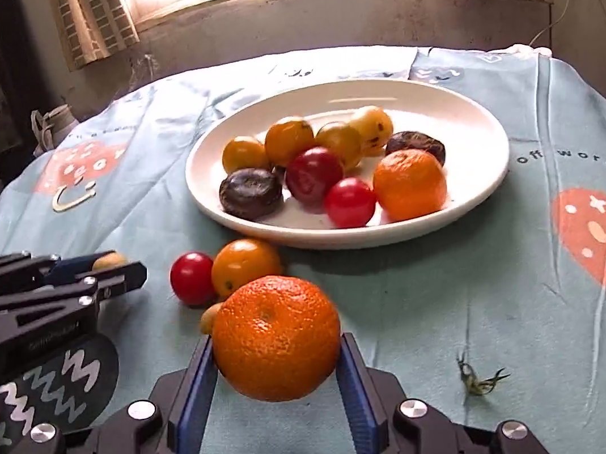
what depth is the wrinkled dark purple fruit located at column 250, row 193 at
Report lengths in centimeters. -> 22.9 cm
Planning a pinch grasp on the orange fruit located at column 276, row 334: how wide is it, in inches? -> 1.6 in
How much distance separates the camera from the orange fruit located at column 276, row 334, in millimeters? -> 104 mm
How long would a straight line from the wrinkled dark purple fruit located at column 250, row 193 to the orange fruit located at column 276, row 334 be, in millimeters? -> 142 mm
